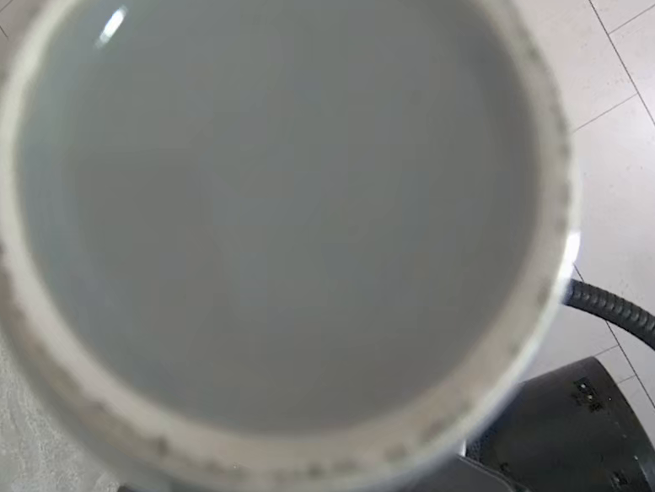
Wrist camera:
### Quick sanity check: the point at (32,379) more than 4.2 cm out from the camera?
yes

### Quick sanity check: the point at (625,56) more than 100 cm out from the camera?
no

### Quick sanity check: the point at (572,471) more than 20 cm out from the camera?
yes

